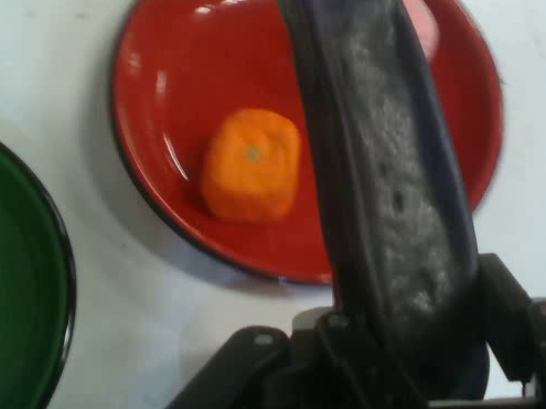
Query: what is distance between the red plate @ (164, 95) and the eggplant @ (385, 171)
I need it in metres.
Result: About 0.270 m.
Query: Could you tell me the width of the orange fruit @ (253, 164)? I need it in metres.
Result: About 0.053 m.
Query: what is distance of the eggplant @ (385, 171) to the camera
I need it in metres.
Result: About 0.165 m.
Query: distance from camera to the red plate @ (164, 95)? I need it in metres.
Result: About 0.409 m.
